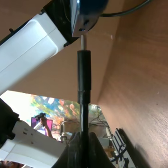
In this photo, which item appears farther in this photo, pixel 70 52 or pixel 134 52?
pixel 70 52

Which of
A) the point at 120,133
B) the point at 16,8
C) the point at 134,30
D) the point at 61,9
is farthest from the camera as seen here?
the point at 16,8

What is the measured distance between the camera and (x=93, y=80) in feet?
2.899

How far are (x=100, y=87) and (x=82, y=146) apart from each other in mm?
819

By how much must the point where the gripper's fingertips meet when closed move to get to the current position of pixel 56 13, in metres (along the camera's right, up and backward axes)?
(-0.039, 0.129, -0.107)

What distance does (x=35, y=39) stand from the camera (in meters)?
0.215

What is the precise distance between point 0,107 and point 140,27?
0.511m

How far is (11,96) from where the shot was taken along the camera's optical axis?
2.391 m

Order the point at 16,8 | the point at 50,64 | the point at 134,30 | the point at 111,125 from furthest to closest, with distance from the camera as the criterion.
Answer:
the point at 50,64 > the point at 16,8 > the point at 111,125 > the point at 134,30

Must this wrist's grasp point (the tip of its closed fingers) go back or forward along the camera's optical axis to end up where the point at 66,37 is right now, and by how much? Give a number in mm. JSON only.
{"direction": "forward", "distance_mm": 120}

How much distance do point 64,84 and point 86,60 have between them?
788 millimetres

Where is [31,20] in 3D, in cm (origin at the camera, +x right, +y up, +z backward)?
(-7.1, 8.7, -20.7)

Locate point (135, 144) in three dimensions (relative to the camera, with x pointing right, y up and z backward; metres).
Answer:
(0.157, -0.185, -0.456)

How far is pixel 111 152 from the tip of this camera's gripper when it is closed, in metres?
0.444

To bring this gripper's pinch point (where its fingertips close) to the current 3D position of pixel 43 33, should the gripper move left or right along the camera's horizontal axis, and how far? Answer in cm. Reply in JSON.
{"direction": "left", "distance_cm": 5.8}

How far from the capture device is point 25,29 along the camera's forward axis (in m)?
0.211

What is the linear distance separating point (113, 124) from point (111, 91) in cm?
15.9

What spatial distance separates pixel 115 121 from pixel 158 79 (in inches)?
11.22

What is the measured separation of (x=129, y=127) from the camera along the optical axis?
1.657ft

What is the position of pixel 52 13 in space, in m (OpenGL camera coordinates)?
(-0.041, 0.094, -0.203)

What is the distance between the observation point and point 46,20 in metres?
0.205

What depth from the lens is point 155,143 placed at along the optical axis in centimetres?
37.6

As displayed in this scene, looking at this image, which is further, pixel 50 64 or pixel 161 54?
pixel 50 64

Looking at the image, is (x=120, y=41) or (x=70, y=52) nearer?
(x=120, y=41)

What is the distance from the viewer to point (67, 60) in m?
0.825

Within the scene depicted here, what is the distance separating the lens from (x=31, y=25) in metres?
0.209

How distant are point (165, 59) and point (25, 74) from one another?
1.126 ft
